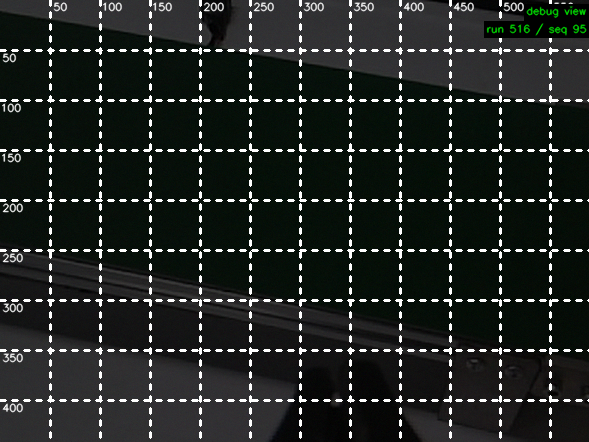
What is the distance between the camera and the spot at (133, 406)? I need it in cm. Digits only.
36.1
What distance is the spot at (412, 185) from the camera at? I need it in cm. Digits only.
35.1
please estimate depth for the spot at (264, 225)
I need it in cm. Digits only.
33.7
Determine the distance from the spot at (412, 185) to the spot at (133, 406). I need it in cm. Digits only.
16.7
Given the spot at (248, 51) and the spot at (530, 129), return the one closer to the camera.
spot at (530, 129)
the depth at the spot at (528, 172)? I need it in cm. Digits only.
35.6
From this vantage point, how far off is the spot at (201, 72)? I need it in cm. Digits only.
39.8
